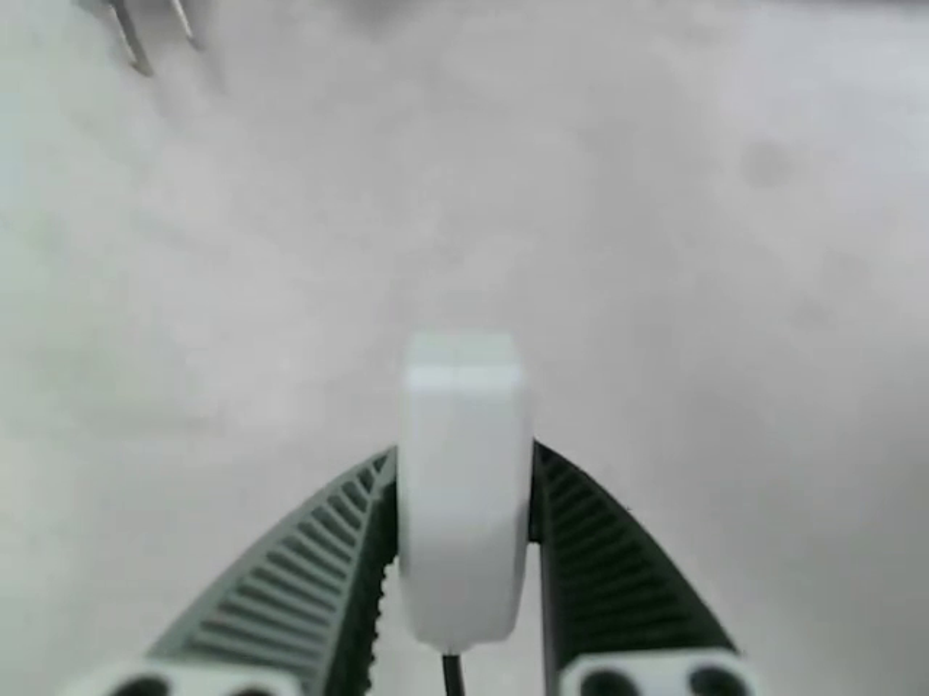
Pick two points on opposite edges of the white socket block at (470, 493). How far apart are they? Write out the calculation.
Actual size: about 2.1 cm
Opposite edges: (398, 493), (529, 493)
Apparent size = 529 - 398 = 131 px
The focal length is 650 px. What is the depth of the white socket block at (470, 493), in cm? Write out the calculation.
Distance from the camera = focal length * actual size / apparent size = 650 * 2.1 / 131 = 10.4 cm
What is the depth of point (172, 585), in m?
0.172
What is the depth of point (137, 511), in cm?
16.8
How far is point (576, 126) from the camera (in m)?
0.137
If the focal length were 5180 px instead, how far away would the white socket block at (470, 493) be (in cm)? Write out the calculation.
Distance from the camera = focal length * actual size / apparent size = 5180 * 2.1 / 131 = 83.0 cm
